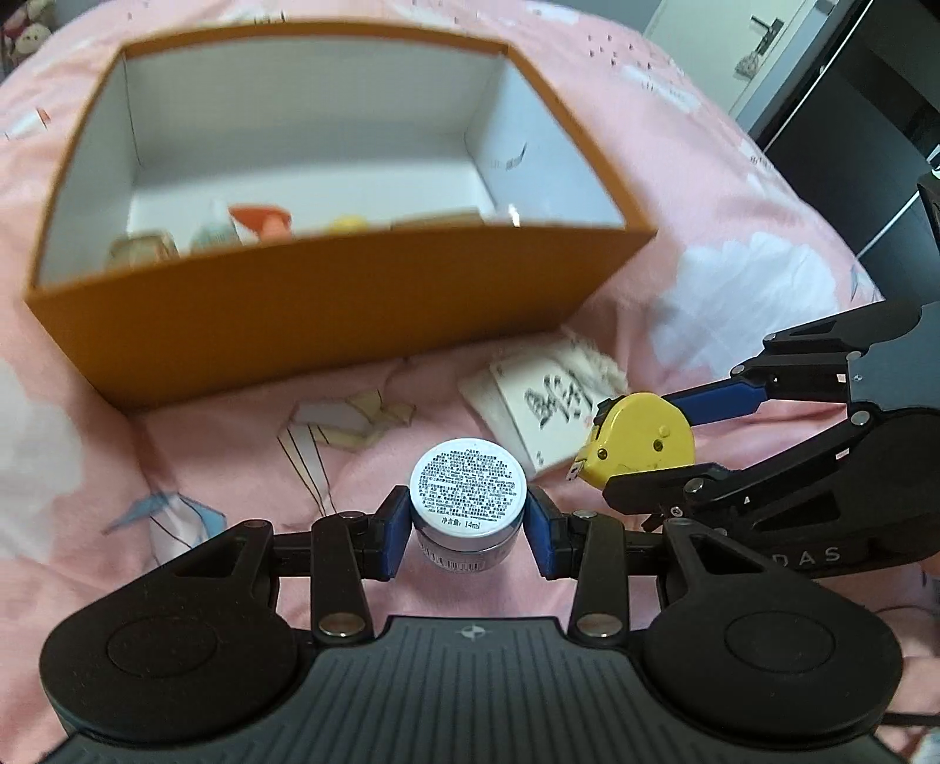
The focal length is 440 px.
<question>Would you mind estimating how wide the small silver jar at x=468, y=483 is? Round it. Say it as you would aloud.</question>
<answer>Three centimetres</answer>
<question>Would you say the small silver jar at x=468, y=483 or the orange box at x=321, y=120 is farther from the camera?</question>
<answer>The orange box</answer>
